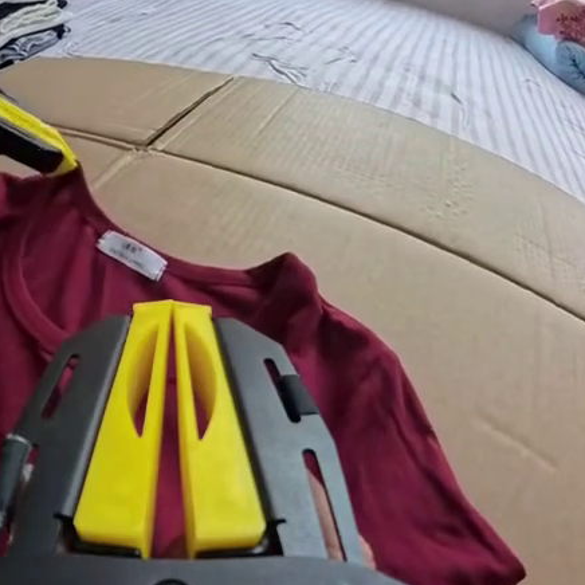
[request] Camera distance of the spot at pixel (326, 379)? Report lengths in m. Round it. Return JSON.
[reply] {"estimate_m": 0.24}
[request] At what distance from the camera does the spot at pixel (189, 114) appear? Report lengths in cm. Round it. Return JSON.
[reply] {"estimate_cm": 44}
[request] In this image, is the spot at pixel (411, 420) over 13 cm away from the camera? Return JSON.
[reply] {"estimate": true}
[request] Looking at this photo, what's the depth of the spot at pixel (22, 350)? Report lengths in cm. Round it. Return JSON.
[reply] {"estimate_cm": 20}
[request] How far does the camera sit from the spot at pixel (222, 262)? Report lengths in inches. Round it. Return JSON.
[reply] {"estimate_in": 11}
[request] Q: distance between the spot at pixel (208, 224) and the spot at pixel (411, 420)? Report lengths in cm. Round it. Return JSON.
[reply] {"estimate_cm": 22}
